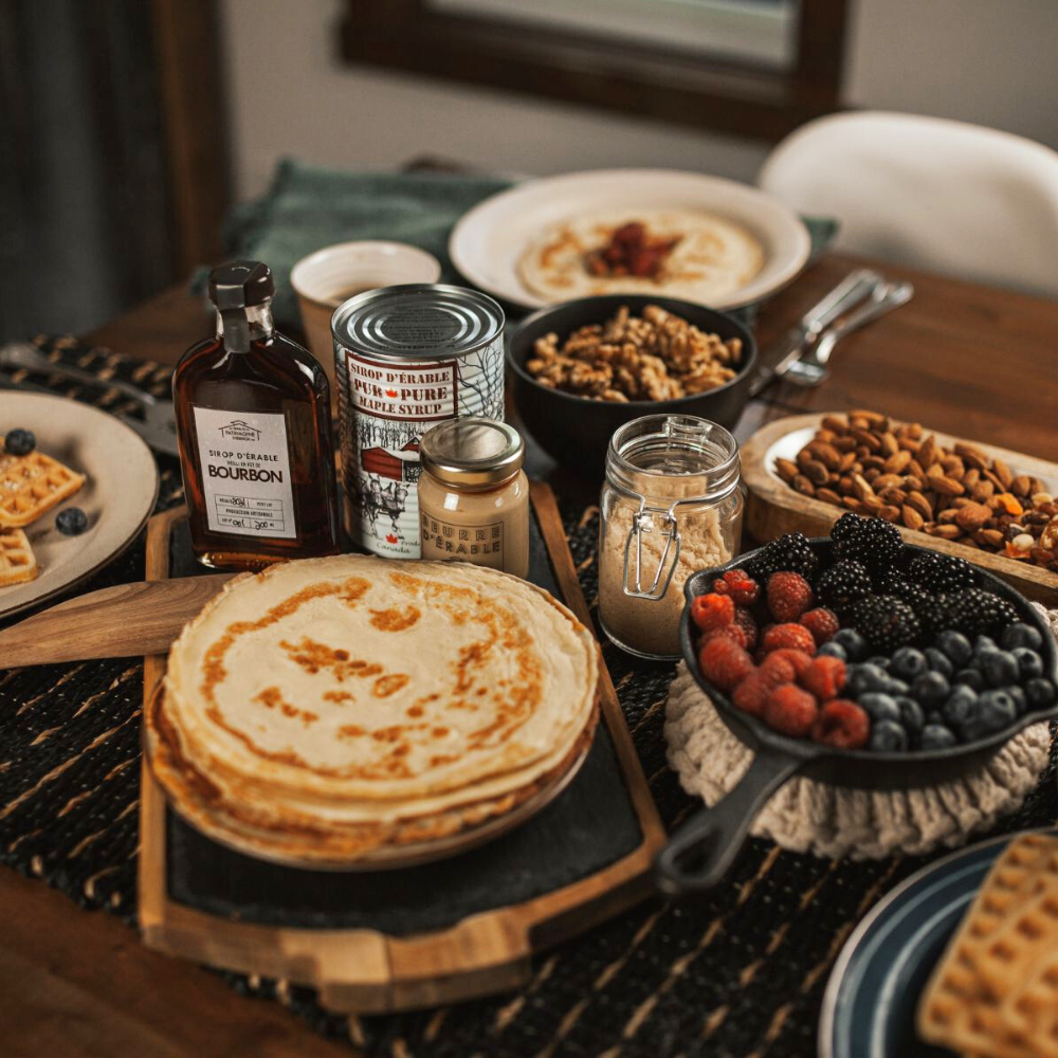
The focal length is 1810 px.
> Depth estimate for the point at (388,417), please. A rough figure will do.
88 centimetres.
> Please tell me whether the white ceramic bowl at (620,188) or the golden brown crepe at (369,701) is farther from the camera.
The white ceramic bowl.
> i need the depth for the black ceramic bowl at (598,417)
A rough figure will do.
96 centimetres.
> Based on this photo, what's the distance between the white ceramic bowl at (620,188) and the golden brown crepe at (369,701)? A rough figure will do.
63 centimetres.
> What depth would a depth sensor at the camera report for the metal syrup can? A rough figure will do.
87 centimetres.
